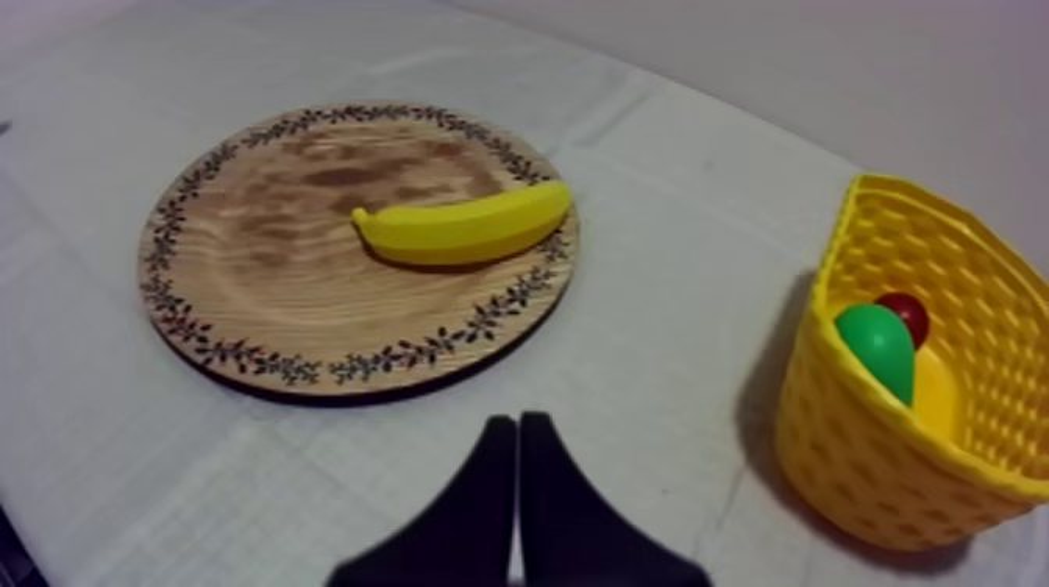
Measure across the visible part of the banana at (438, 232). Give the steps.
Actual size ≈ 12.4 cm
Edges: (368, 242), (564, 215)
Apparent size = sqrt((564 - 368)^2 + (242 - 215)^2) = 198 px
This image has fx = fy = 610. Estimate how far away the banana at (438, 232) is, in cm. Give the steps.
Distance from the camera = focal length * actual size / apparent size = 610 * 12.4 / 198 = 38.2 cm
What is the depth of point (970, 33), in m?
0.43
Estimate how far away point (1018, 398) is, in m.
0.29
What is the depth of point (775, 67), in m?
0.56
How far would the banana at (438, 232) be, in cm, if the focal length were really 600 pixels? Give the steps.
Distance from the camera = focal length * actual size / apparent size = 600 * 12.4 / 198 = 37.6 cm
